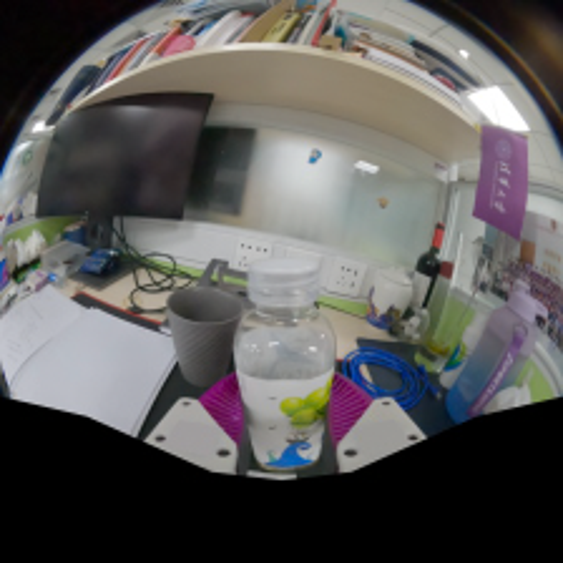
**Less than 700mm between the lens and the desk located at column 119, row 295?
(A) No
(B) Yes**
(B) Yes

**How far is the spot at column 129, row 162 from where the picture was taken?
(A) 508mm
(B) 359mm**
(B) 359mm

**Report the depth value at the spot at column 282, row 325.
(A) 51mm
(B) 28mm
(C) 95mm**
(C) 95mm

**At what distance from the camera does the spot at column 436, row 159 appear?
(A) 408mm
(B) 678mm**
(A) 408mm

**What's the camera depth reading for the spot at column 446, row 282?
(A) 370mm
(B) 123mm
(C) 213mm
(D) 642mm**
(A) 370mm

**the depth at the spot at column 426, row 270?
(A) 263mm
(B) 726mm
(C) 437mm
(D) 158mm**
(C) 437mm

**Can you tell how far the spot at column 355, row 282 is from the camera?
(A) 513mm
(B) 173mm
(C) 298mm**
(A) 513mm

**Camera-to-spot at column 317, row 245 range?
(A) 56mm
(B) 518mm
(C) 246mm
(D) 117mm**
(B) 518mm

